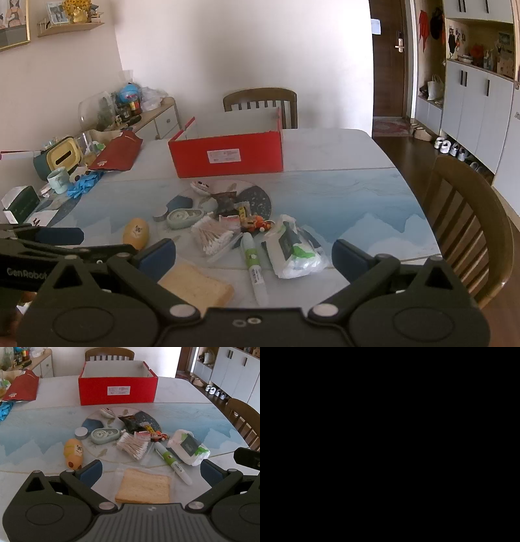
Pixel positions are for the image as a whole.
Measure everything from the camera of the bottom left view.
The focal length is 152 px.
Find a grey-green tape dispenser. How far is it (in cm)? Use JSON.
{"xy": [105, 435], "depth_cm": 39.7}
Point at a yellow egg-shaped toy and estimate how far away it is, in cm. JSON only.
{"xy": [73, 452], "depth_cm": 29.5}
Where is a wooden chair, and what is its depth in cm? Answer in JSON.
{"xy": [109, 353], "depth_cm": 125.0}
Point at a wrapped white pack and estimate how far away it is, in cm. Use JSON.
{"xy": [189, 448], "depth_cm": 37.3}
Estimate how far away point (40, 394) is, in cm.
54.0
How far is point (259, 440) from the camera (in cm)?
60.9
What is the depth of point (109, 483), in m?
0.303
